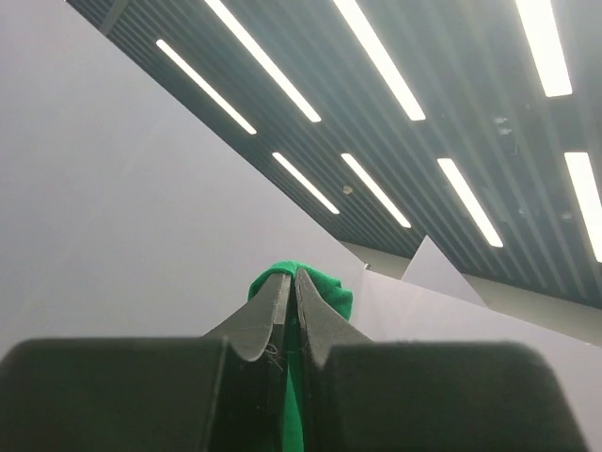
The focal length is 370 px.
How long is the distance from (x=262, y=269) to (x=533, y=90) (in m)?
2.304

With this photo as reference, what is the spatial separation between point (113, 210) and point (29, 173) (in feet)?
0.549

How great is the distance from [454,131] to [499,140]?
34.2cm

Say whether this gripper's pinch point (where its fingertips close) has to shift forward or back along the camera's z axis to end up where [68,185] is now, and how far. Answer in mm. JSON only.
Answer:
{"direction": "forward", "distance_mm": 605}

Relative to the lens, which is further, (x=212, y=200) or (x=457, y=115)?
(x=457, y=115)

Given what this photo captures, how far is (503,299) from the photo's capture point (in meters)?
3.967

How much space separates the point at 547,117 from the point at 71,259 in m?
2.840

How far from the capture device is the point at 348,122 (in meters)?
3.566

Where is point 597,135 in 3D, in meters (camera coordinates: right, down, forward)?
(1.951, -0.604, 2.337)

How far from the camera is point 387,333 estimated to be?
1.137 metres

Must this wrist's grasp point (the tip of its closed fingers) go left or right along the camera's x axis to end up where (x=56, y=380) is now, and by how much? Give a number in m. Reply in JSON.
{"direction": "left", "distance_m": 0.019}

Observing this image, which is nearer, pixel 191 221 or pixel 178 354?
pixel 178 354

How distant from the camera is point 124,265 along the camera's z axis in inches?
33.07

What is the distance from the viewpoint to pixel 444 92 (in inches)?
107.71

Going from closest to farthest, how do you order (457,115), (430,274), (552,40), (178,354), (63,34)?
(178,354) → (63,34) → (430,274) → (552,40) → (457,115)

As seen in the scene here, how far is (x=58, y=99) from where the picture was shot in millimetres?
731

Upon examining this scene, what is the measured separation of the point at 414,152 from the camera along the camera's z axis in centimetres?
338.9

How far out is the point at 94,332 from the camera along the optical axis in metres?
0.824

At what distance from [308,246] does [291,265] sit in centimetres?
101.7

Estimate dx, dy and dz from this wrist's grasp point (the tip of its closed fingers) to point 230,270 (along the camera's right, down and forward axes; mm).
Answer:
(-169, 94, 855)

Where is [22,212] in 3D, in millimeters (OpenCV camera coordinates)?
(-532, -33, 714)

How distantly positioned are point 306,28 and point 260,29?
0.501 m

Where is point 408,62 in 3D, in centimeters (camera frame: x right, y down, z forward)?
(85.2, -123.2, 270.9)

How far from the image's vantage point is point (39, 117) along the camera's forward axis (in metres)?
0.714

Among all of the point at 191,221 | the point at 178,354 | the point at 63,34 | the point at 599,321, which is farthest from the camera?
the point at 599,321

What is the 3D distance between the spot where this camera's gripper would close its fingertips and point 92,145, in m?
0.781

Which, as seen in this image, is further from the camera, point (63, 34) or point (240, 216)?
point (240, 216)
